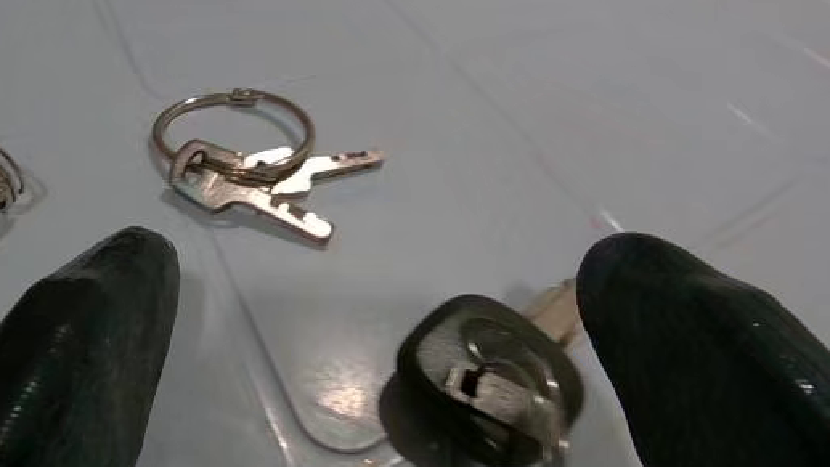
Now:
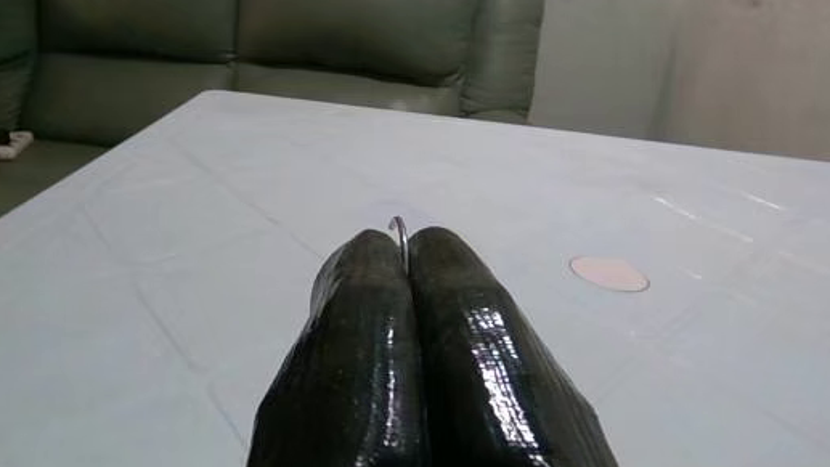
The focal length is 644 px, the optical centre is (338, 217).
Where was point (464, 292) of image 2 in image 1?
on the gripper
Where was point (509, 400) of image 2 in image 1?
moved
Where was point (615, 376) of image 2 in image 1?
[555, 40]
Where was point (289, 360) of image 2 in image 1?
on the gripper
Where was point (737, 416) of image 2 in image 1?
[684, 97]
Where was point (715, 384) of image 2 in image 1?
[673, 70]
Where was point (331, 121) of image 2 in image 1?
out of view
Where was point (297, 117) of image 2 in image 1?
out of view
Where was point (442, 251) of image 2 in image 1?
on the gripper
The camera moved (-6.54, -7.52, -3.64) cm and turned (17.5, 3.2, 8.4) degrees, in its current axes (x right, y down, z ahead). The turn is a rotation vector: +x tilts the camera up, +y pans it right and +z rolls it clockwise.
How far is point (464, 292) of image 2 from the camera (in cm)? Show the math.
Match in image 1: it moves with the camera, so can't triangulate
Depth ≈ 7.2 cm
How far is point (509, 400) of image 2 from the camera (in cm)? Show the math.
Match in image 1: it moved, so can't triangulate
Depth ≈ 6.1 cm
